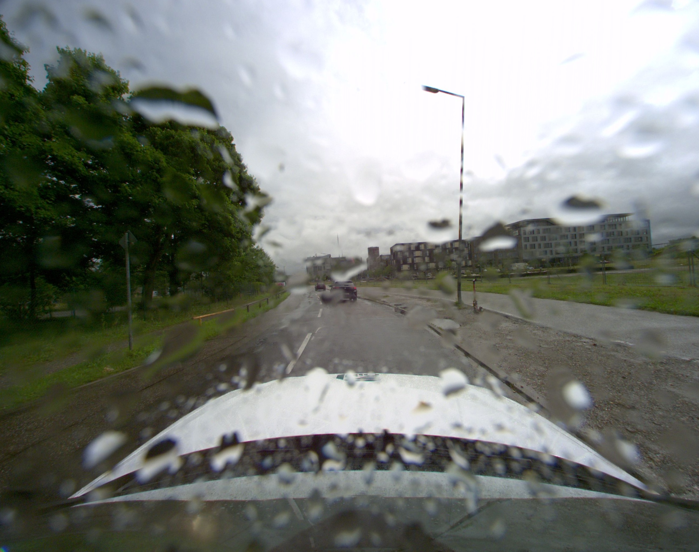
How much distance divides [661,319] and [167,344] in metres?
12.0

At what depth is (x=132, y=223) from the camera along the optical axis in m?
13.5

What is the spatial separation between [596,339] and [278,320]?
9.62 meters

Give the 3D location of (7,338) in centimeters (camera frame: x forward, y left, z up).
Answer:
(1100, 1458, -268)

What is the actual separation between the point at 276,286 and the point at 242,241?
47.0 meters

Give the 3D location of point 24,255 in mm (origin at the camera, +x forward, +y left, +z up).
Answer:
(17096, 21573, 1252)

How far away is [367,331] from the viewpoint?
296 inches

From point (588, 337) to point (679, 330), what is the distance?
4.90 feet

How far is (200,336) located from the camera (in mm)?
8087

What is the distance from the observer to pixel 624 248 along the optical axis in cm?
1289

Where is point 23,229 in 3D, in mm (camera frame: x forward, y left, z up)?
(14864, 18833, 2544)

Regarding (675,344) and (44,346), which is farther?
(44,346)

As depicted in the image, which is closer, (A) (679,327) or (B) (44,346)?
(A) (679,327)

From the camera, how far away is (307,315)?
38.5ft

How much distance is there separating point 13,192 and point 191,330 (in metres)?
7.49

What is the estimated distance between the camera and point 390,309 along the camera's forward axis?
13125 millimetres

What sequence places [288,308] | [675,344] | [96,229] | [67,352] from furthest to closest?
[288,308]
[96,229]
[67,352]
[675,344]

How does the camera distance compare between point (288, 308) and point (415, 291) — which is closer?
point (288, 308)

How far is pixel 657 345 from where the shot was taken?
167 inches

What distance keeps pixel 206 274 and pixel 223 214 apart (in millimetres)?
19172

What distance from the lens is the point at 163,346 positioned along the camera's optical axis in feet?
22.4

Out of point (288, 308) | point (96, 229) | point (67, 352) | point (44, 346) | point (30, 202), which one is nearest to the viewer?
point (67, 352)

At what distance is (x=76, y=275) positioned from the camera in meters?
17.9
